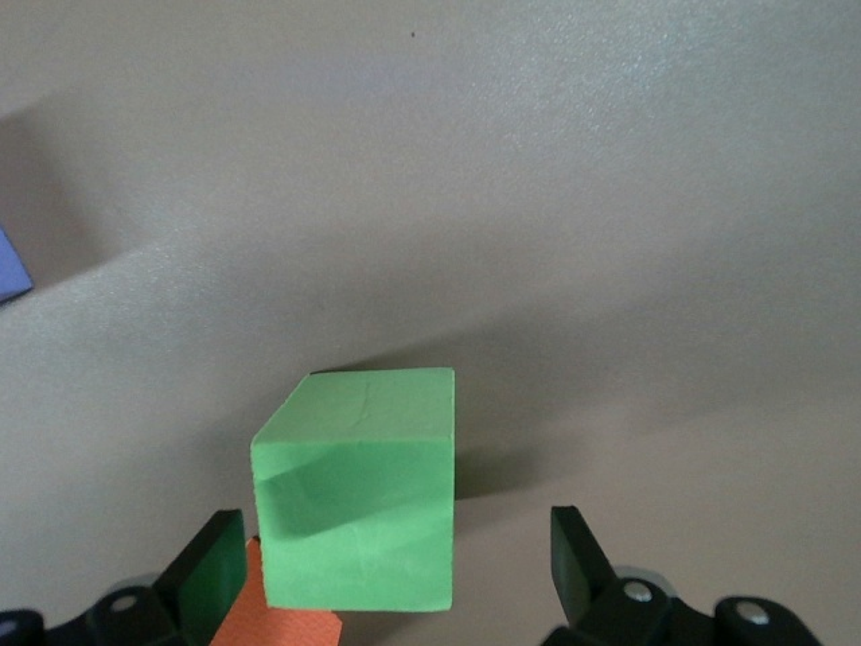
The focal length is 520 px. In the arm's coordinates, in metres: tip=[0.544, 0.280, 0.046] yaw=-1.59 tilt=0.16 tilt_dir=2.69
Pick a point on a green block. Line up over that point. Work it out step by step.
Green block: at (355, 505)
Where the gripper would land: (399, 514)
Error right in the image ≈ -0.009 m
Error up in the image ≈ 0.015 m
Image right, in the arm's axes = (cos(yaw), sin(yaw)) = (cos(-1.59), sin(-1.59)) = (-0.019, -1.000)
Image up, in the arm's axes = (-sin(yaw), cos(yaw)) = (1.000, -0.019)
Move = error right × image right + error up × image up = -0.009 × (-0.019, -1.000) + 0.015 × (1.000, -0.019) = (0.015, 0.009) m
Goal = tip + move = (0.544, 0.280) + (0.015, 0.009) = (0.559, 0.289) m
Distance to move = √(0.015² + 0.009²) = 0.017 m
Already lined up (within 0.02 m)? 0.017 < 0.02, so yes
